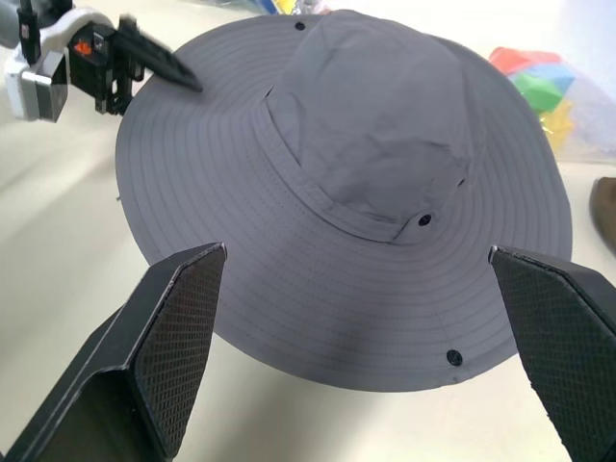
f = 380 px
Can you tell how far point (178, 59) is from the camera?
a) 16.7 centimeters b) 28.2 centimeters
b) 28.2 centimeters

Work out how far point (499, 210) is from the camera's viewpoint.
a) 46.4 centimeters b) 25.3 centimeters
b) 25.3 centimeters

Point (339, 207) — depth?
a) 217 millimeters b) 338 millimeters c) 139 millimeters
a) 217 millimeters

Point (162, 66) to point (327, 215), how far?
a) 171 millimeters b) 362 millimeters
a) 171 millimeters

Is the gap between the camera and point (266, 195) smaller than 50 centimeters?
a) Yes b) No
a) Yes

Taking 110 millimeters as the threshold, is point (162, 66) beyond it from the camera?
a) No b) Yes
b) Yes

